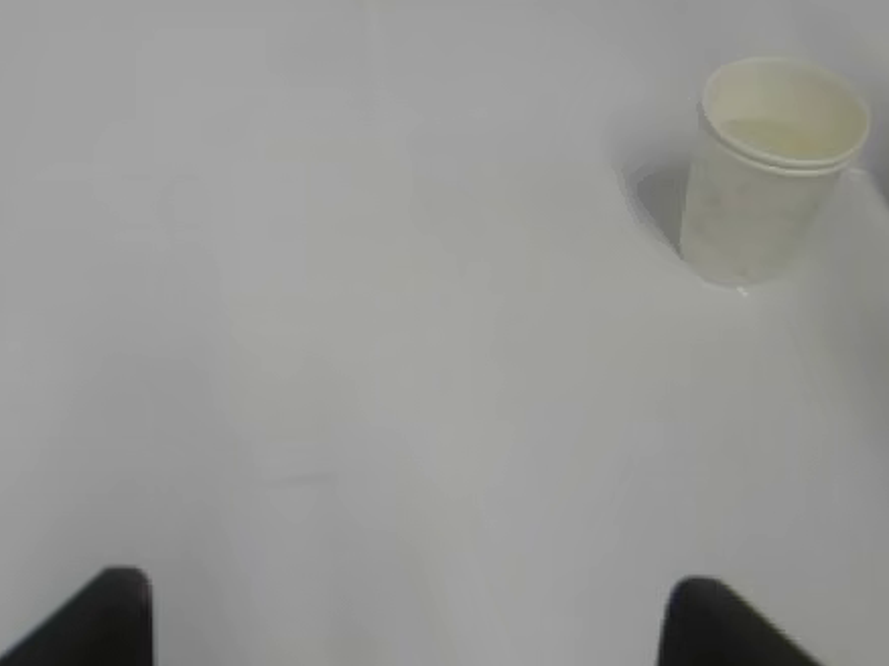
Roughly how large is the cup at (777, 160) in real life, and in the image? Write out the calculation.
Physical size ≈ 9.4 cm
Endpoints: (757, 281), (794, 59)
Size in pixels = √((794 - 757)² + (281 - 59)²) = 225 px
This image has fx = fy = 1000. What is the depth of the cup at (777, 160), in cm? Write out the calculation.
Depth = focal length × physical size / size in pixels = 1000 × 9.4 / 225 = 41.8 cm
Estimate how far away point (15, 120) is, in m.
0.53
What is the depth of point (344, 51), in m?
0.58
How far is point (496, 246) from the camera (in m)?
0.47
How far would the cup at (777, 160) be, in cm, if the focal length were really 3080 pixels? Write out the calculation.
Depth = focal length × physical size / size in pixels = 3080 × 9.4 / 225 = 128.7 cm
